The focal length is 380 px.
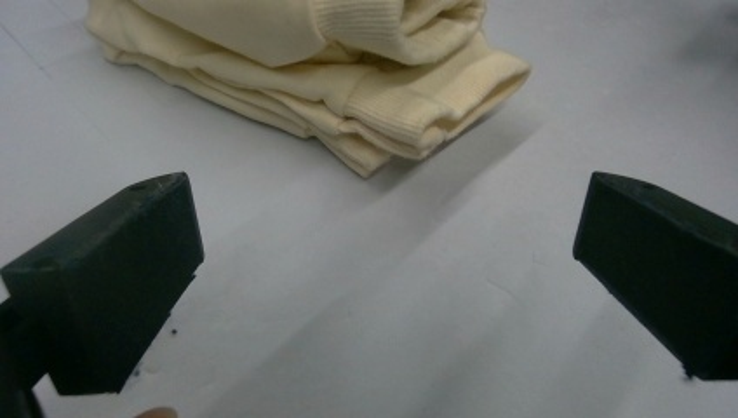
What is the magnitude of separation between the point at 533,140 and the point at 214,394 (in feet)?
0.552

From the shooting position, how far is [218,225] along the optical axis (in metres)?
0.145

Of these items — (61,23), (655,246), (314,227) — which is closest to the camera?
(655,246)

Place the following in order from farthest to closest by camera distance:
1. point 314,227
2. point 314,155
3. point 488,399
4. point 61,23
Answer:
point 61,23
point 314,155
point 314,227
point 488,399

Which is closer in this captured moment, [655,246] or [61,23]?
[655,246]

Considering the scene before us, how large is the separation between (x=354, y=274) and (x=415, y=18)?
0.323ft

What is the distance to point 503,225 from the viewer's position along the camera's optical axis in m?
0.151

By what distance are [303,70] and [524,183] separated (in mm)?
106

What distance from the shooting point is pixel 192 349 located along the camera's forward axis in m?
0.117

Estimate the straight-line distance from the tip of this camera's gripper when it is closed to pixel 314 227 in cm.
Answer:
4.8

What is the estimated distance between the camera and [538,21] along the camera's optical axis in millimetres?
249

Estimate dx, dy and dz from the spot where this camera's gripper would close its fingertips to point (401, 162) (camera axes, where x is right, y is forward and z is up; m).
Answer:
(0.010, 0.062, 0.016)

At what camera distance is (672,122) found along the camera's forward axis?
19.3 cm

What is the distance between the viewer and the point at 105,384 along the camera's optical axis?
0.180 feet

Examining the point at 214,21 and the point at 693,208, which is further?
the point at 214,21

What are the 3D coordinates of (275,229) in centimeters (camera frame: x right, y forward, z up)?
(-3.6, 14.6, -0.8)

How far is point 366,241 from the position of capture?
0.473ft

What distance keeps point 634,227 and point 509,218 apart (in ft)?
0.276

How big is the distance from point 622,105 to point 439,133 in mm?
128

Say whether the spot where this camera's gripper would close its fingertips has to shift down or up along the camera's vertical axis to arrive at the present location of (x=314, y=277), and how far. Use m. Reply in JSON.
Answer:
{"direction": "down", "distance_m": 0.029}

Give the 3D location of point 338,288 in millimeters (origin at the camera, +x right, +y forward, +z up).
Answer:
(-11, 132, -28)

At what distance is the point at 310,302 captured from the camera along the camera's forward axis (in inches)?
5.06

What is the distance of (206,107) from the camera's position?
186 mm

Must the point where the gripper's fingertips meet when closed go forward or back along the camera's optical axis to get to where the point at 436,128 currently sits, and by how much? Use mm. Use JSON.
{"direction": "forward", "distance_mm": 32}

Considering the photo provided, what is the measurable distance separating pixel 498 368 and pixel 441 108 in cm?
9.0

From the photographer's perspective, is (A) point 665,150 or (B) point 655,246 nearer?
(B) point 655,246

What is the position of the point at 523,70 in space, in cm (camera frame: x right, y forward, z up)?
(6.8, 16.5, 6.1)
